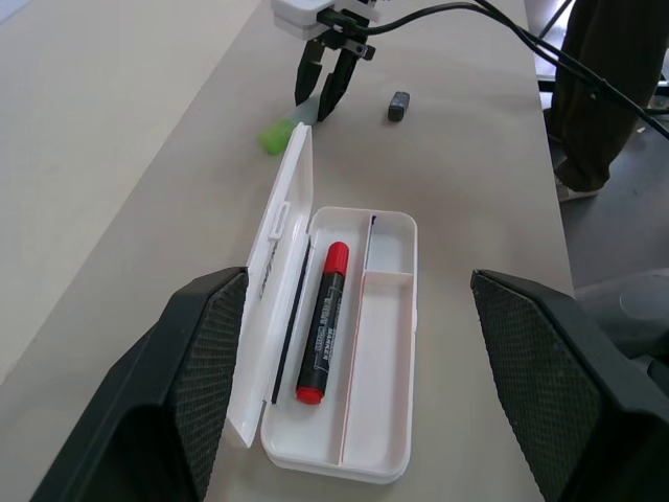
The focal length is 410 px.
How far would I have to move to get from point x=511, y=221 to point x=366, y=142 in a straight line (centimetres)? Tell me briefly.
Straight line: 15.4 cm.
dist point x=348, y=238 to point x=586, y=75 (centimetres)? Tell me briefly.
That's roughly 35.3 cm.
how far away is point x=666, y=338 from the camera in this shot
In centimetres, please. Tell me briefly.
The depth is 41.4 cm.
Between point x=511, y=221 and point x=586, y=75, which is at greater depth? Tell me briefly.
Point x=586, y=75, it's more distant.
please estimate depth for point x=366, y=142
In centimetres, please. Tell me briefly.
The depth is 40.0 cm.
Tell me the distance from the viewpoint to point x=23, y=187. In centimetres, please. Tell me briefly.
Maybe 39.0 cm.
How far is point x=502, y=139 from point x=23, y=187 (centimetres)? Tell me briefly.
The distance is about 46.0 cm.
